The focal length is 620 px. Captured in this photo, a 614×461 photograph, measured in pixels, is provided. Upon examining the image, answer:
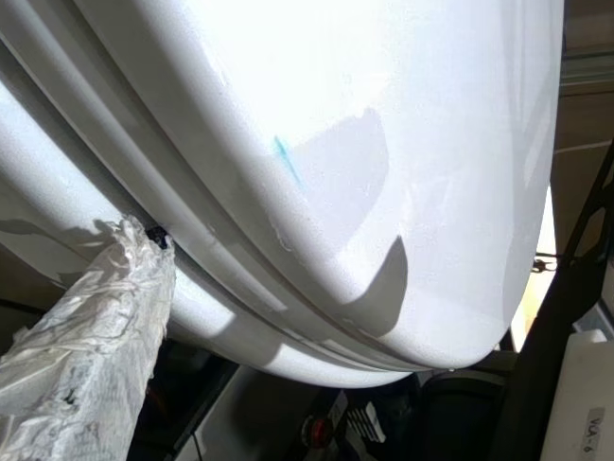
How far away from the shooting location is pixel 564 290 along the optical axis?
44.4cm

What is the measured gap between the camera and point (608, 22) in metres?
1.103

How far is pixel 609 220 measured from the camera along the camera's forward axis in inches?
19.23

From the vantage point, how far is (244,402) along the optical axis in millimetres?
413

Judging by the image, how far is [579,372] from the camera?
0.376 meters

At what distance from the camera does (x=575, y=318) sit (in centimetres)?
41.7
